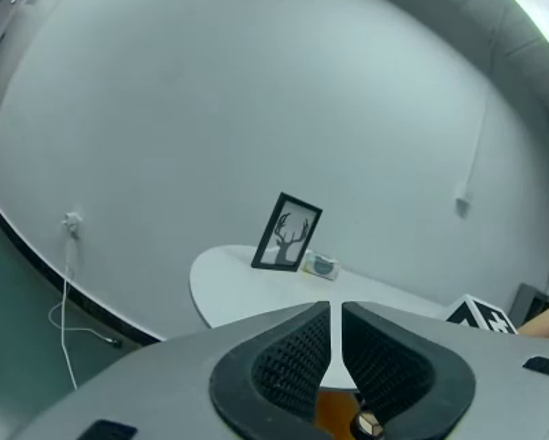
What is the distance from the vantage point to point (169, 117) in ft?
2.67

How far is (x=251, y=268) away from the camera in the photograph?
1.736 ft

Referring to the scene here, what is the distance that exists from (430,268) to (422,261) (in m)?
0.08

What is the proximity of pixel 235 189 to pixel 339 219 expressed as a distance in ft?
1.46

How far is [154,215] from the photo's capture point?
2.845 ft

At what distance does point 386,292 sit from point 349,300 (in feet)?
1.03

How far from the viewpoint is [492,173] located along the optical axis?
765mm

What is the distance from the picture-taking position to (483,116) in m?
0.72

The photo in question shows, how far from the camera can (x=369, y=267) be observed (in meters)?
0.86

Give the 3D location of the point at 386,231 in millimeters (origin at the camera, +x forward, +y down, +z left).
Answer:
(837, 60, -496)

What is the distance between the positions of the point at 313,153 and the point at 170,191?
60.6cm

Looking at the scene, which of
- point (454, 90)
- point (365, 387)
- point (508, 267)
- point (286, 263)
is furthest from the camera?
point (508, 267)

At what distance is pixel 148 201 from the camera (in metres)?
0.86

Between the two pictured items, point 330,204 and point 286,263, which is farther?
point 330,204

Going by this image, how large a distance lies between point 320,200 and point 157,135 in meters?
0.74

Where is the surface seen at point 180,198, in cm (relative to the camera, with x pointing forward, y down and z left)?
(85.3, -8.2, 38.7)

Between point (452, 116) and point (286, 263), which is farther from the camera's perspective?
point (452, 116)

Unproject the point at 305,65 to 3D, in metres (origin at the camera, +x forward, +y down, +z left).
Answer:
(0.754, -0.667, -0.101)

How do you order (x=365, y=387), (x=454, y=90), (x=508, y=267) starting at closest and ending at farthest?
(x=365, y=387)
(x=454, y=90)
(x=508, y=267)

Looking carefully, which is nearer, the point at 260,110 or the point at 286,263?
the point at 286,263

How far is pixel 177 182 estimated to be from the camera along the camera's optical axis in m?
0.85

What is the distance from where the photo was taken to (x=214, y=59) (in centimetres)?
77.1

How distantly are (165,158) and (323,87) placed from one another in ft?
2.38
